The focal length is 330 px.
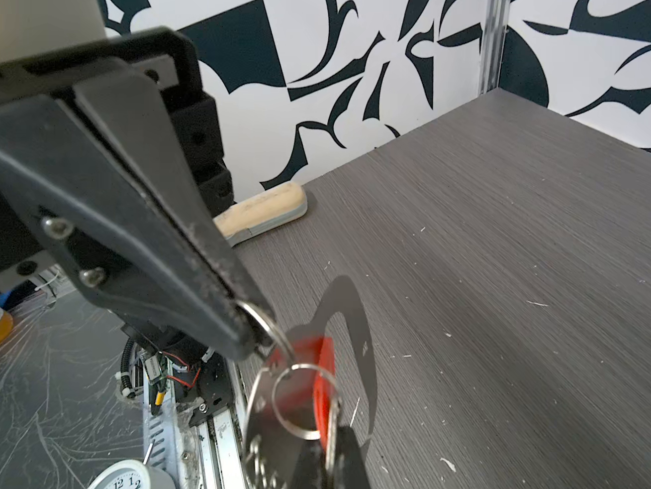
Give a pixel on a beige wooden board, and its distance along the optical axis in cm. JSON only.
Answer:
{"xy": [266, 209], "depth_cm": 60.2}

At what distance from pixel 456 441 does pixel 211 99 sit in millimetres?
363

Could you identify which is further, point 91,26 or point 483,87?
point 483,87

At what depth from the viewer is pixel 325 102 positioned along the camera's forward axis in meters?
0.69

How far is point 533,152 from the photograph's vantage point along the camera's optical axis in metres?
0.60

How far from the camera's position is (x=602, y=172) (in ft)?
1.75

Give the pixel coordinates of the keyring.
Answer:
(259, 405)

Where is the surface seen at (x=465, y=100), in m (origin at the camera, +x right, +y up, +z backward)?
(0.349, 0.333, -0.832)

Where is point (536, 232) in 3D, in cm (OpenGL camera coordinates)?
(30.9, 1.5, -48.3)

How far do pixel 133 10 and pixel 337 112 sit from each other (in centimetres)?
38.1

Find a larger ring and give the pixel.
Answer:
(299,402)

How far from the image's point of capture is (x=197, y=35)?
0.55 meters

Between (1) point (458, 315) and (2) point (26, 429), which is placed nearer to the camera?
(1) point (458, 315)

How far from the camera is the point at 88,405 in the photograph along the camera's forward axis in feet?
1.50

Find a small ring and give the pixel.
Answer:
[266,324]

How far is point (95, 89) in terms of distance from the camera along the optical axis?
0.304 feet

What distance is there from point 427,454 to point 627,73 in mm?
647

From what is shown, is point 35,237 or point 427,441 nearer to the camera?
point 35,237

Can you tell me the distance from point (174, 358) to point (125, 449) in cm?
11.0

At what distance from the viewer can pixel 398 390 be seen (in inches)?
15.03

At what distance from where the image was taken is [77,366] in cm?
50.6
